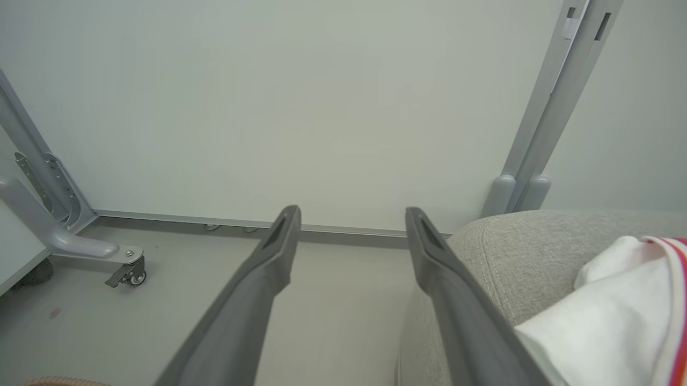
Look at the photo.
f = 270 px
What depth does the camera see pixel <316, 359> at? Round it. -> 17 in.
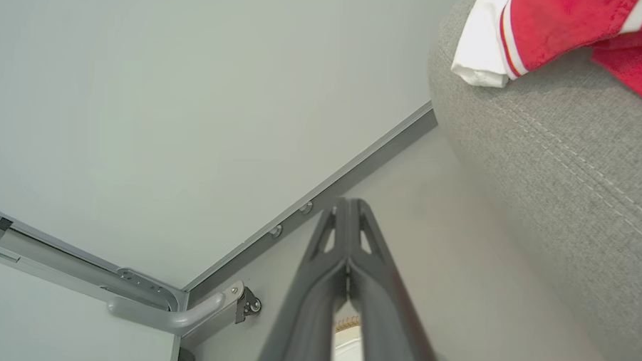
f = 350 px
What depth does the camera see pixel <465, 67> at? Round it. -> 10 in.
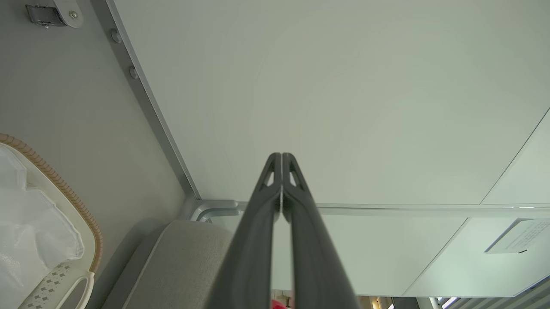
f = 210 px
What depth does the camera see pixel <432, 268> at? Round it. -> 45 in.
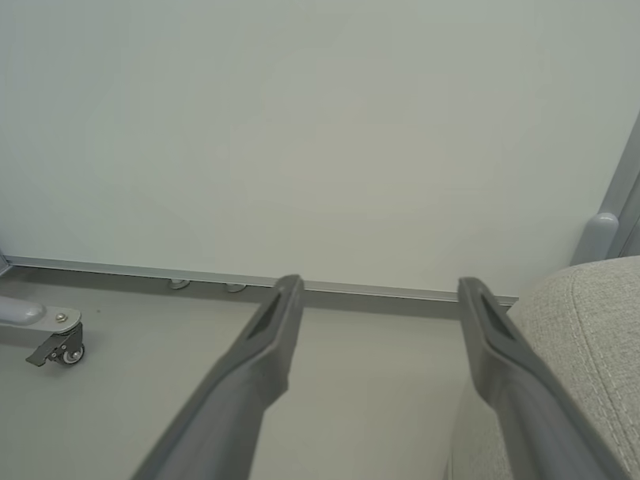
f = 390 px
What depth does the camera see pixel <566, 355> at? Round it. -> 8 in.
